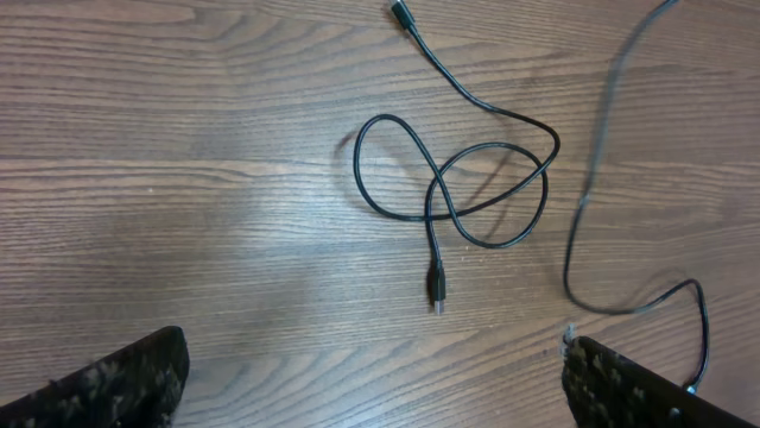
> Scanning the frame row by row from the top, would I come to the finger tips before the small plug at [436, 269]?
no
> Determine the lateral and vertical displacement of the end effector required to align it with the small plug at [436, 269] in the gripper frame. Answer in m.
right: 0.051 meters, down: 0.129 meters
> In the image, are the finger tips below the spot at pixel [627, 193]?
yes
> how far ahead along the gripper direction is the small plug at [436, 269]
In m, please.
about 0.226 meters
